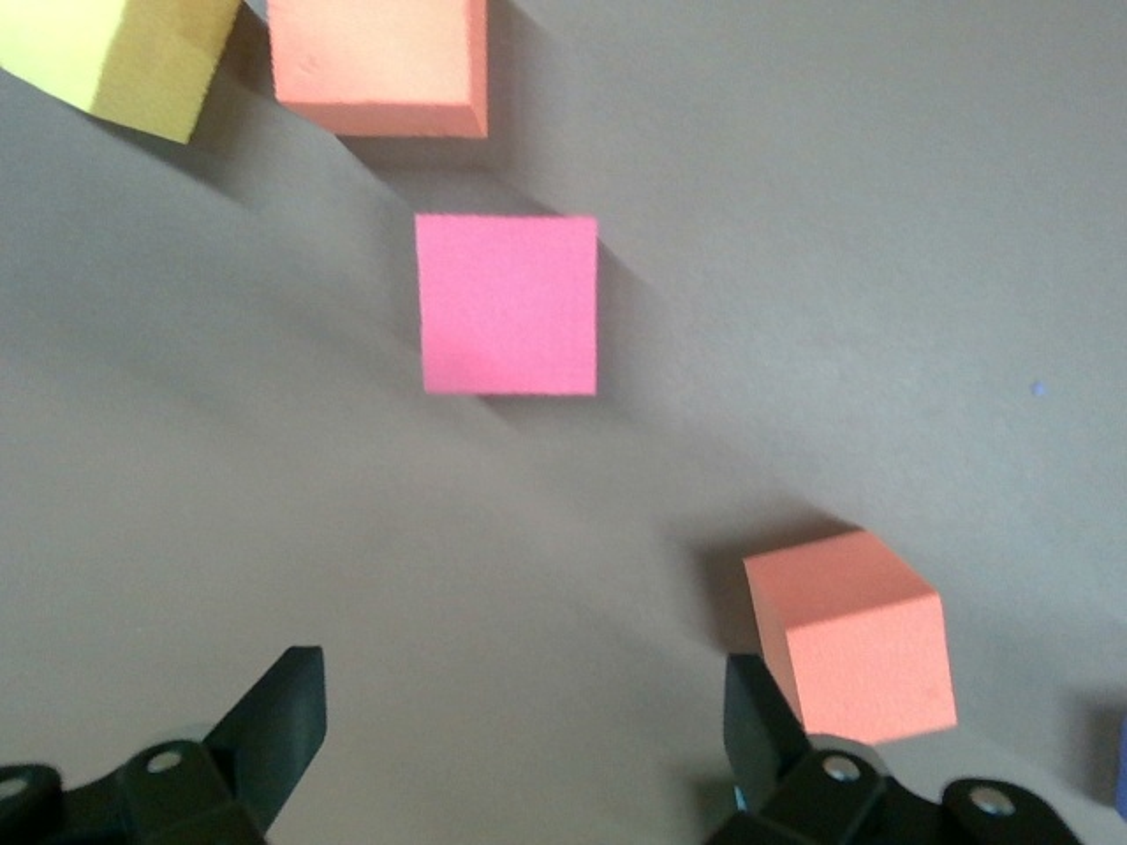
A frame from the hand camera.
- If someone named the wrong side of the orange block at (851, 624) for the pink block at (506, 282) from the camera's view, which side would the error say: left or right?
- right
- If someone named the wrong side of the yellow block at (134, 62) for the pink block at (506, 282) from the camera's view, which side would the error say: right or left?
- left
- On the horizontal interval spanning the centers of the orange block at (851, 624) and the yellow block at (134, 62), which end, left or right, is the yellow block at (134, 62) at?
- left
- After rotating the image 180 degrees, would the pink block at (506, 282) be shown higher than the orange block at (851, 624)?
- no
